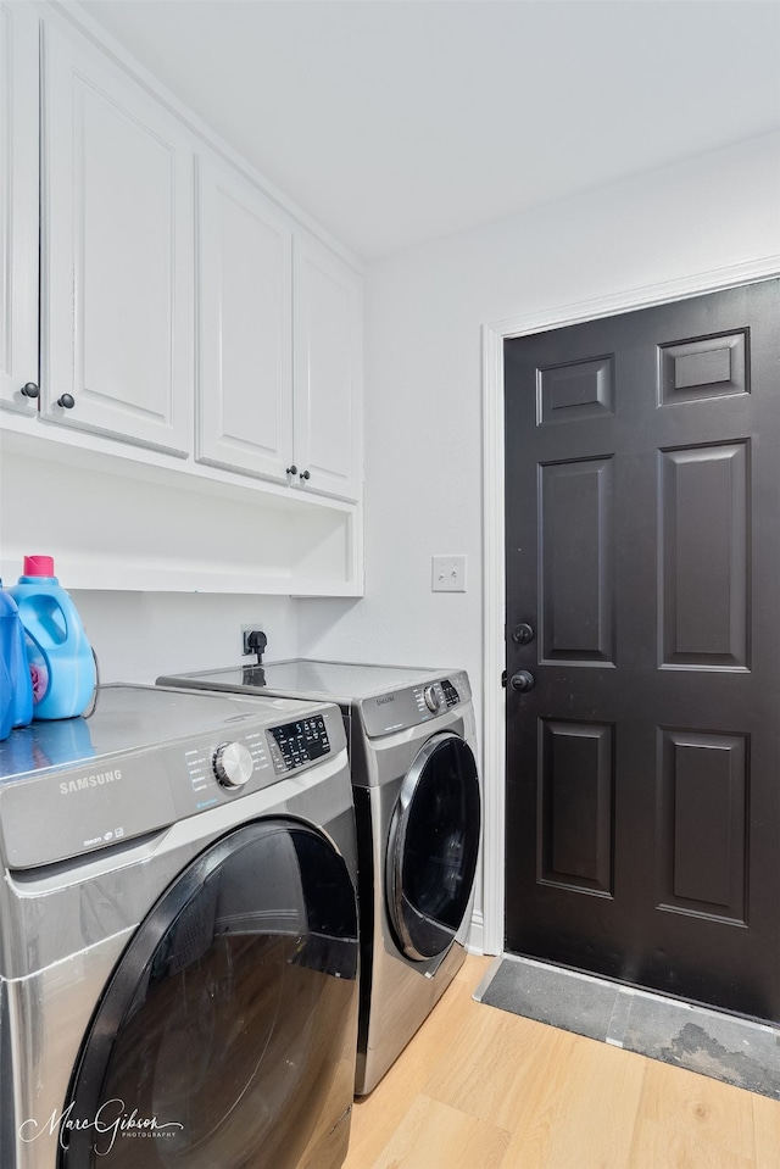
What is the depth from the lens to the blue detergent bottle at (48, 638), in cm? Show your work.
Opposite edges: (39, 555), (71, 718)
Physical size across the view ≈ 30.5 cm
Apparent size = √((71 - 39)² + (718 - 555)²) = 166 px
Focal length ≈ 610 px
Depth = focal length · physical size / apparent size = 610 · 30.5 / 166 = 112.1 cm
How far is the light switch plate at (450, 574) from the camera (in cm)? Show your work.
Opposite edges: (448, 555), (448, 593)
Physical size across the view ≈ 13.0 cm
Apparent size = 593 - 555 = 38 px
Depth = focal length · physical size / apparent size = 610 · 13.0 / 38 = 208.7 cm
